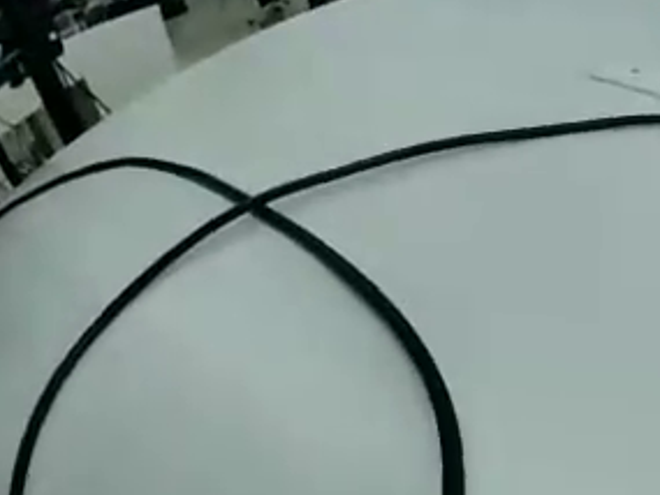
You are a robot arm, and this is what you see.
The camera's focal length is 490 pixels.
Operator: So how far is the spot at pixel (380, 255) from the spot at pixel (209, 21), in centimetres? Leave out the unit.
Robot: 521.7
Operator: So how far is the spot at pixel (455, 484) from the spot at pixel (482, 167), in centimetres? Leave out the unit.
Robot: 17.5
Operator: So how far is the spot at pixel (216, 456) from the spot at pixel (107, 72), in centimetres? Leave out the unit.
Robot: 186.3
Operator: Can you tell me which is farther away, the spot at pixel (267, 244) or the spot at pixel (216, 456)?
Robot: spot at pixel (267, 244)
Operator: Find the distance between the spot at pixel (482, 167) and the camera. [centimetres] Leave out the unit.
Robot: 25.0
